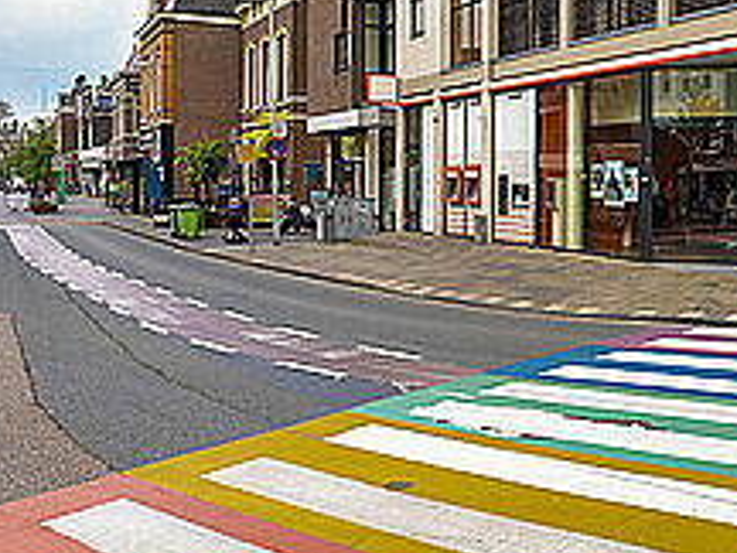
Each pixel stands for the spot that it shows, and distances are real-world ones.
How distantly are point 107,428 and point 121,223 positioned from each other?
4222cm

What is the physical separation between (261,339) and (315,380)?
2862 millimetres

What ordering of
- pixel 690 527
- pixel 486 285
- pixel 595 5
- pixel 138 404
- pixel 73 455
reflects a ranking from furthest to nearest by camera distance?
pixel 595 5 > pixel 486 285 > pixel 138 404 > pixel 73 455 > pixel 690 527

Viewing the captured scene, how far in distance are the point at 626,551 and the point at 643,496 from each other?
86cm

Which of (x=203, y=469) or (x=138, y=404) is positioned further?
(x=138, y=404)

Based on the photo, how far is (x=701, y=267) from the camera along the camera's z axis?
19702 millimetres

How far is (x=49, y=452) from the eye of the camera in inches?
310

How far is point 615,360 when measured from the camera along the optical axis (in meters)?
10.7

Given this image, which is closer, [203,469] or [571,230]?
[203,469]

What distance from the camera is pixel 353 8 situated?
37.8 metres

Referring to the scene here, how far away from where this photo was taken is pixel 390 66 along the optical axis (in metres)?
37.0

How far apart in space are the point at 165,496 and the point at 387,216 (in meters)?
29.8

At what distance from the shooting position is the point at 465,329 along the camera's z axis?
13510mm

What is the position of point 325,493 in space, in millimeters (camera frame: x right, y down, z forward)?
(-222, 1287, 6455)

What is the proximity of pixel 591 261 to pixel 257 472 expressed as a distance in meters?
16.0

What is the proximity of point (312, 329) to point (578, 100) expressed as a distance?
1233 cm

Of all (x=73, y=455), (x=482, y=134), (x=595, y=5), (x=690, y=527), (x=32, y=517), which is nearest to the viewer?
(x=690, y=527)

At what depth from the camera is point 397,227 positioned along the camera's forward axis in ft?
114

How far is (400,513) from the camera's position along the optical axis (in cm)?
600

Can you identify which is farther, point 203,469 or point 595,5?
point 595,5

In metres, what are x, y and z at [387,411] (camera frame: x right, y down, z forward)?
(0.20, 1.09, 8.66)

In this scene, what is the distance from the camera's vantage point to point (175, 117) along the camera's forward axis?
2255 inches

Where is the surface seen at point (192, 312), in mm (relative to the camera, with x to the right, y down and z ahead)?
(-2550, 467, 15824)
